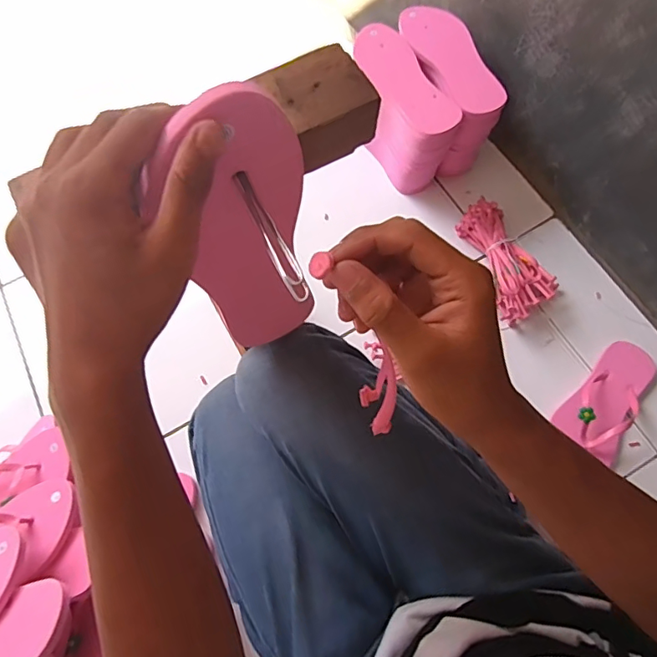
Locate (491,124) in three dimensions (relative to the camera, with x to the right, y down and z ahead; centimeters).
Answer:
(25.8, -32.6, 77.8)

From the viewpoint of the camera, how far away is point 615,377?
2.479 ft

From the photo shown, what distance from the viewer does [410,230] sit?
0.805 ft

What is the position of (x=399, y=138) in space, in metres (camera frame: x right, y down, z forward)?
(0.115, -0.308, 0.792)

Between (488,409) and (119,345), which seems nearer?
(119,345)

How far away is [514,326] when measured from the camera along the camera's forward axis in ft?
2.674

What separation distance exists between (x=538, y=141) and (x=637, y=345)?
0.362 meters

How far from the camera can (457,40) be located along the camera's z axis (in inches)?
30.43

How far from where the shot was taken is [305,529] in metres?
0.494

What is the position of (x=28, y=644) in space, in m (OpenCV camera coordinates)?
(-0.267, 0.279, 0.468)

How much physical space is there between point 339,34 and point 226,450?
2.800 ft

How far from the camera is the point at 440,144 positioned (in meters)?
0.775

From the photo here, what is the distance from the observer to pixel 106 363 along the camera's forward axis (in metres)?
0.240

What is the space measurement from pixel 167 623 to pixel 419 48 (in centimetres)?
81.8

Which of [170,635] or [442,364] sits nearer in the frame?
[442,364]

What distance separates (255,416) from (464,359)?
0.263 metres

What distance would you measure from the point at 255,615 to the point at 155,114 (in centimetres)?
45.6

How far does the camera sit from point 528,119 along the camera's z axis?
81.1cm

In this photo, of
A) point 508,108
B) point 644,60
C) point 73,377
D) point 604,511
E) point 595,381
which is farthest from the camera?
point 508,108

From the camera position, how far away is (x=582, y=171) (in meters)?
0.769

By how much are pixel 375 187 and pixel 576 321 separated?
1.361 ft

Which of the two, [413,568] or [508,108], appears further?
[508,108]

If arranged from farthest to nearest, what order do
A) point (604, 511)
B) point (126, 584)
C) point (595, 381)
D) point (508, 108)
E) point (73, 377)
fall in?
point (508, 108)
point (595, 381)
point (604, 511)
point (126, 584)
point (73, 377)
